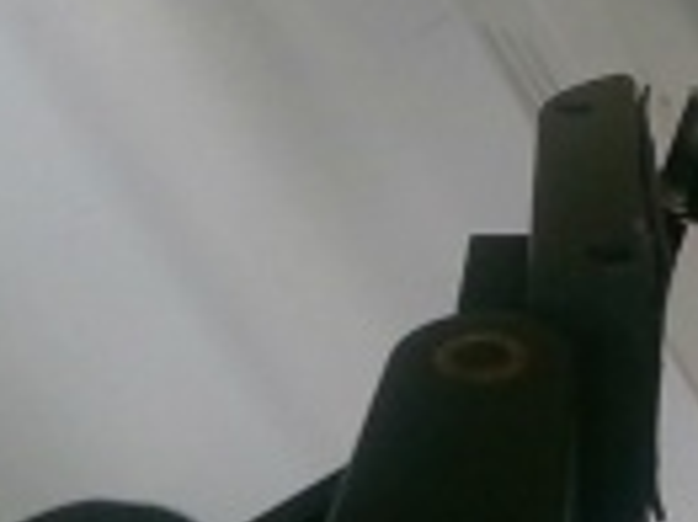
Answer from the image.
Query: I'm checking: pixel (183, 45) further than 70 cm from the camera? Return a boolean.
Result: false
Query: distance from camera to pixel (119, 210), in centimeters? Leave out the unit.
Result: 32
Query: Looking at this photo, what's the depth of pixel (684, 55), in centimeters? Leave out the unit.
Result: 31
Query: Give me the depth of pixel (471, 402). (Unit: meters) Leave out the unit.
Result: 0.07
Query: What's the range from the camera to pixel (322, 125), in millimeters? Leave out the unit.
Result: 314
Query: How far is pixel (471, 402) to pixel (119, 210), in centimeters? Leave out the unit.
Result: 26
